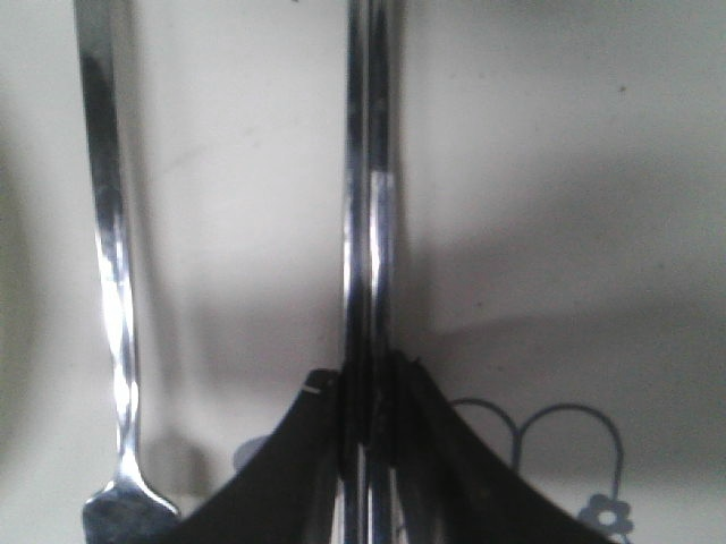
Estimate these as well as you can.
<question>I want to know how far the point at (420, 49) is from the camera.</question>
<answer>approximately 110 mm</answer>
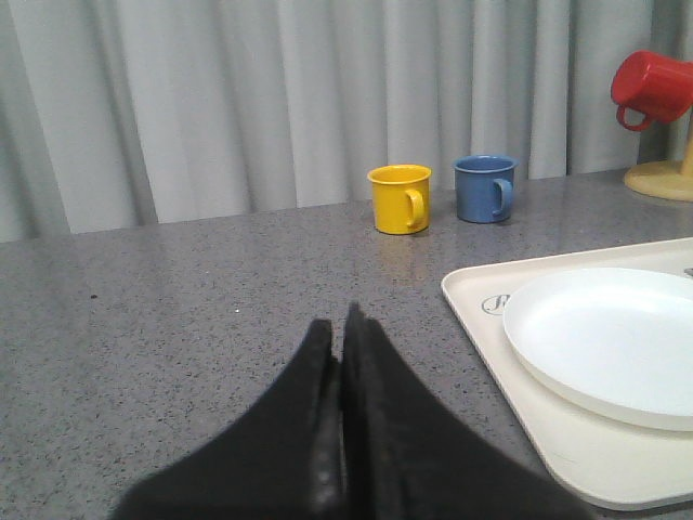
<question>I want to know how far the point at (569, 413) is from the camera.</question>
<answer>approximately 337 mm</answer>
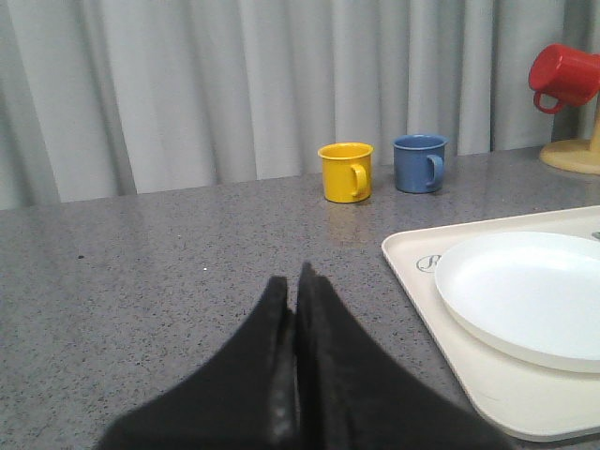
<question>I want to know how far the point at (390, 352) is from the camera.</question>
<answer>approximately 353 mm</answer>
